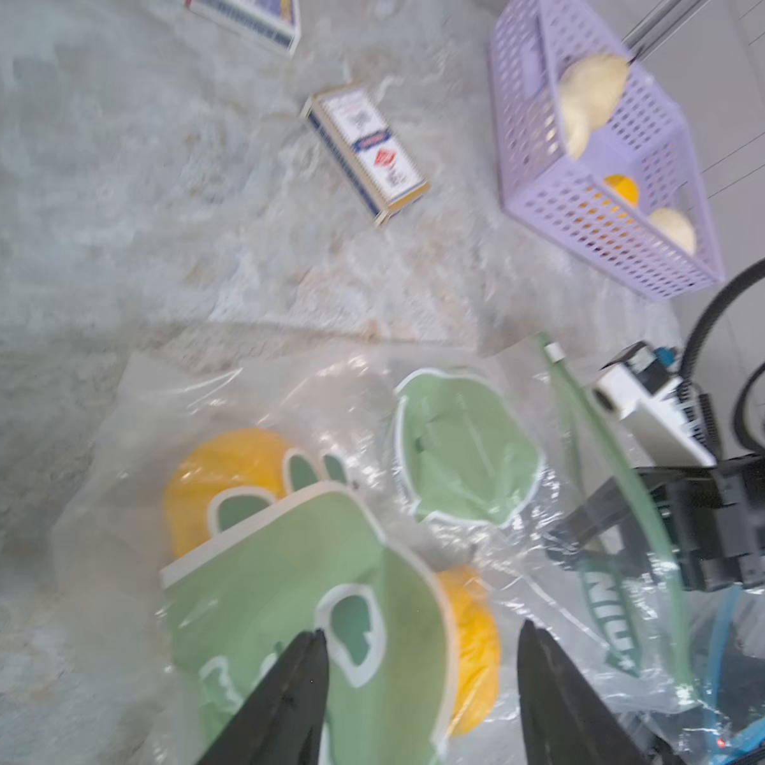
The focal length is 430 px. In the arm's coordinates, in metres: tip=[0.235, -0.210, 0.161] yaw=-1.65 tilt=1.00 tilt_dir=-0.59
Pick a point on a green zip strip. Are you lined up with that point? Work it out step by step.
Green zip strip: at (627, 487)
Spot straight below the gripper: (298, 614)
Gap right in the image ~ 0.177 m
Gap up in the image ~ 0.054 m
Image right, in the arm's axes = (cos(yaw), sin(yaw)) = (cos(-1.65), sin(-1.65)) = (-0.079, -0.997)
Image up, in the arm's axes = (-sin(yaw), cos(yaw)) = (0.997, -0.079)
Move = gap right * image right + gap up * image up = 0.177 * (-0.079, -0.997) + 0.054 * (0.997, -0.079) = (0.040, -0.181) m
Target = tip + move = (0.235, -0.210) + (0.040, -0.181) = (0.275, -0.391) m
Distance to move = sqrt(0.040**2 + (-0.181)**2) = 0.185 m
Lined up (within 0.02 m)? 0.185 >= 0.02, so no
